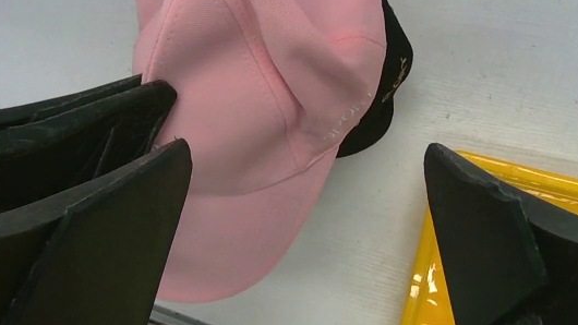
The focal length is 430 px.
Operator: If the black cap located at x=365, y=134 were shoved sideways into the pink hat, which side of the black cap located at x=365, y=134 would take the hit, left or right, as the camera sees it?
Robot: Left.
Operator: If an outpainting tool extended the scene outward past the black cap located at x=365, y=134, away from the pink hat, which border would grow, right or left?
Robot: Right.
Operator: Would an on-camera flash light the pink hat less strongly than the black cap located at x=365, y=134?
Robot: No.
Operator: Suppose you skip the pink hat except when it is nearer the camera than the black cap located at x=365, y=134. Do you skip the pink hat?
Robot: No.
